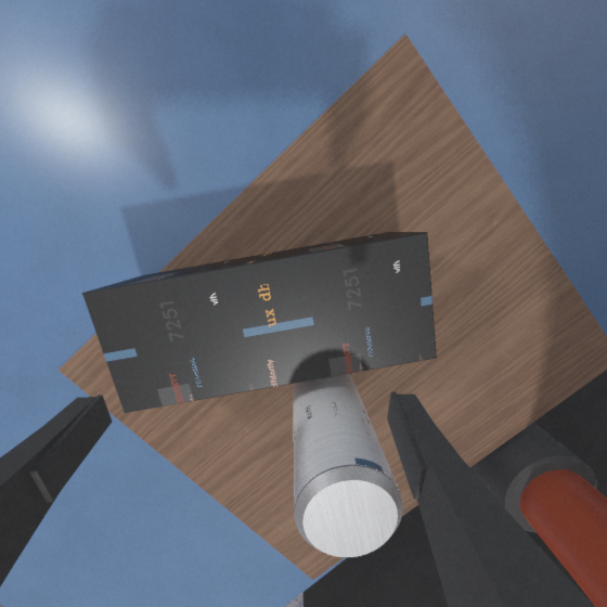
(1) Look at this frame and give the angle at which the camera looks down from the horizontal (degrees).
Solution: 77°.
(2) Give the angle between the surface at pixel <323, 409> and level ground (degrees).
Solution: 90°.
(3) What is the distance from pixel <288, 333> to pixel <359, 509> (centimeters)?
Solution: 9.5 cm.
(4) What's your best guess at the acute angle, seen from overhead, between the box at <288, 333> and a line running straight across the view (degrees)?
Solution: 10°.
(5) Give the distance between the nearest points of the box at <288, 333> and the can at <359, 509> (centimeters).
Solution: 1.7 cm.
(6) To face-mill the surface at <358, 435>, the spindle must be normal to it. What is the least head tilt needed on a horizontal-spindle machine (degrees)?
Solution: 0°.
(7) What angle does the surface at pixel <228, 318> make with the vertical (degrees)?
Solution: 90°.
